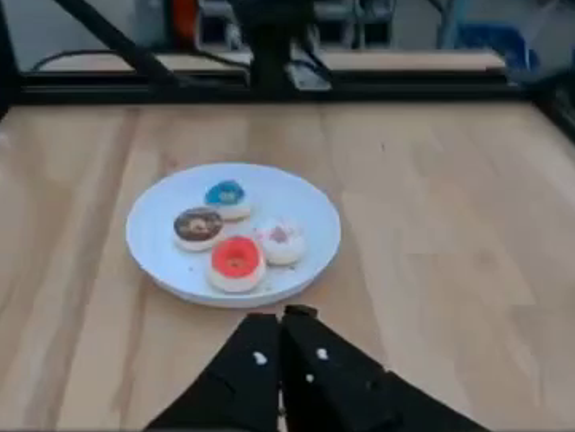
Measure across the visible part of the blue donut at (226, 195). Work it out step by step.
Real span ~ 4.0 cm
Edges: (205, 195), (245, 191)
Span in the image = sqrt((245 - 205)**2 + (195 - 191)**2) = 40 px
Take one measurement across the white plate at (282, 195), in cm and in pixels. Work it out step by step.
Real span ~ 19.2 cm
Edges: (126, 235), (340, 235)
Span in the image = 340 - 126 = 214 px
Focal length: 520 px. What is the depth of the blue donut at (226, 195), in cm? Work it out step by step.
Distance from the camera = focal length * real span / span in the image = 520 * 4.0 / 40 = 52.0 cm
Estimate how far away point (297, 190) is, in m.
0.524
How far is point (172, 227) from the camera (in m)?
0.494
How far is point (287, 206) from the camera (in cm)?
51.2
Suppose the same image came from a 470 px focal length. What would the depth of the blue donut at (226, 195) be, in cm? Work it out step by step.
Distance from the camera = focal length * real span / span in the image = 470 * 4.0 / 40 = 47.0 cm
